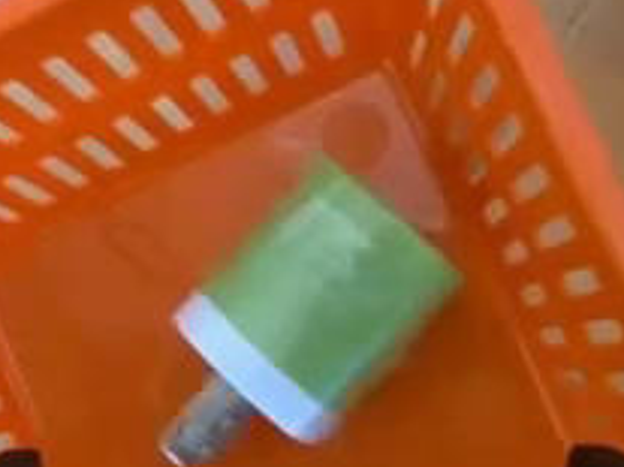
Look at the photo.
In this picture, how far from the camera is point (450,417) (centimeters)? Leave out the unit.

16.9

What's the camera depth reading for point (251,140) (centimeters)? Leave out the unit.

17.6

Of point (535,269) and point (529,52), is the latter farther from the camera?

no

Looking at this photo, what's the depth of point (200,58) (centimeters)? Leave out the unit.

15.0

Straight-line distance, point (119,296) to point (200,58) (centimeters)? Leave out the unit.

5.0

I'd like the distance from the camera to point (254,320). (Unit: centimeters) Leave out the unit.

14.2

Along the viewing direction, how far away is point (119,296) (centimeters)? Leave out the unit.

17.8

